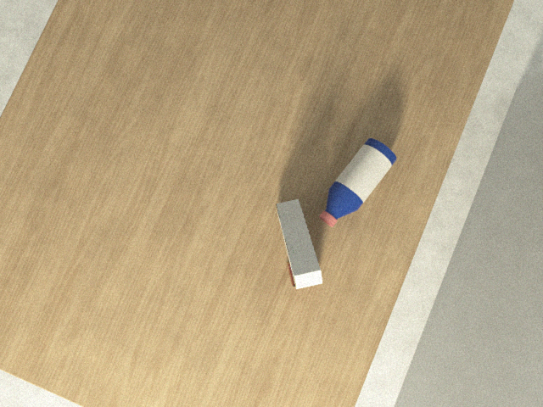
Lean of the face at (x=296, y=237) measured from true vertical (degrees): 45
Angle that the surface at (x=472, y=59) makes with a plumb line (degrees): 90
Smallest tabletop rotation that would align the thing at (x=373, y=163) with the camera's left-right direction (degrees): 52
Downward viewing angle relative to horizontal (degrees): 84
